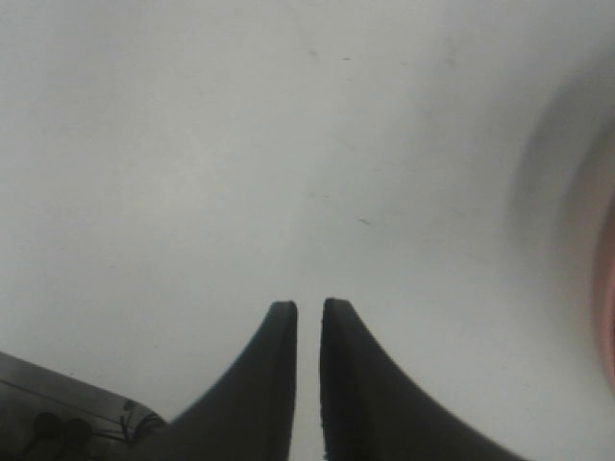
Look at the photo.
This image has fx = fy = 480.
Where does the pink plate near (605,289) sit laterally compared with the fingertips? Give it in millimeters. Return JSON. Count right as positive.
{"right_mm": 138}

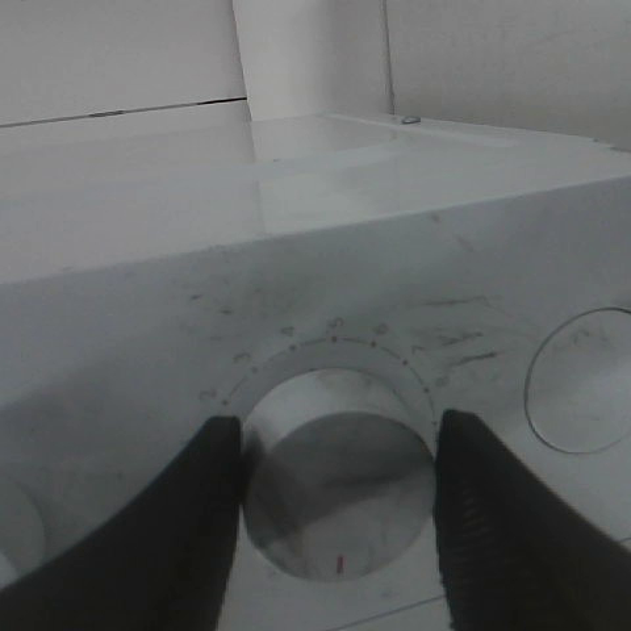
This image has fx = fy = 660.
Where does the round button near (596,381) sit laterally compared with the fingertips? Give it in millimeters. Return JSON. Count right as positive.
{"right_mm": 59}

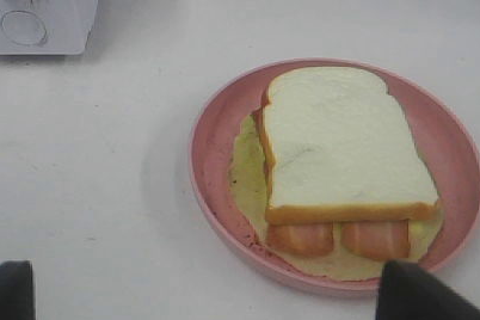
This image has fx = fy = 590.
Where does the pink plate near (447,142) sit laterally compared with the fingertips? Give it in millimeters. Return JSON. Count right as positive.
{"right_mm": 188}

